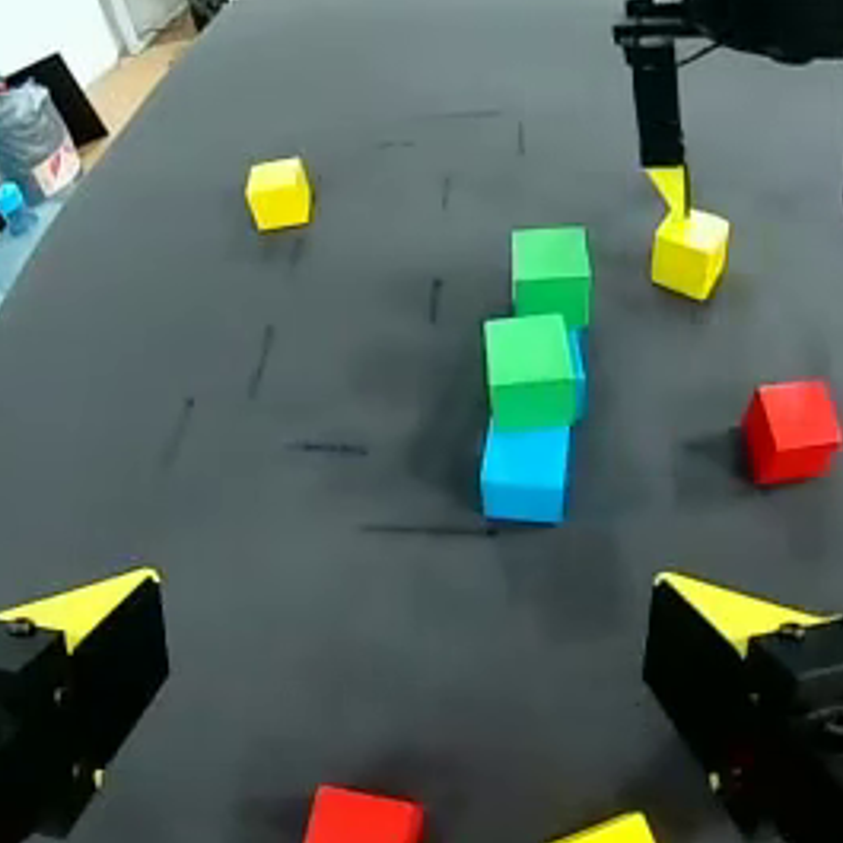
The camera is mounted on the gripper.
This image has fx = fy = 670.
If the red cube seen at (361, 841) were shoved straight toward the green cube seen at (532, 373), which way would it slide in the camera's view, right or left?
Right
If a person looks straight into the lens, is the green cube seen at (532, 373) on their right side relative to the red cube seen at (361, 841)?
No
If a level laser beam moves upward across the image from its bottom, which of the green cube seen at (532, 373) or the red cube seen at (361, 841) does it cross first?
The red cube
